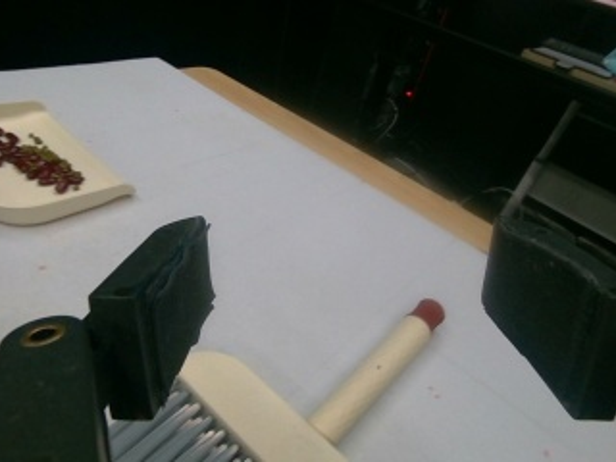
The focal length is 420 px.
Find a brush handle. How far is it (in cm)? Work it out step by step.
Location: (353, 397)
Edges: (367, 357), (391, 380)
Span in the image = sqrt((391 - 367)^2 + (380 - 357)^2) = 33 px
Physical span: about 1.9 cm
Depth = focal length * physical span / span in the image = 420 * 1.9 / 33 = 24.2 cm
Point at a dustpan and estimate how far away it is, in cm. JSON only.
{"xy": [20, 203], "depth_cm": 32.3}
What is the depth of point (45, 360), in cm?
5.9
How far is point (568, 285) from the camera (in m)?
0.073
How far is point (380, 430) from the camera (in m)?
0.245
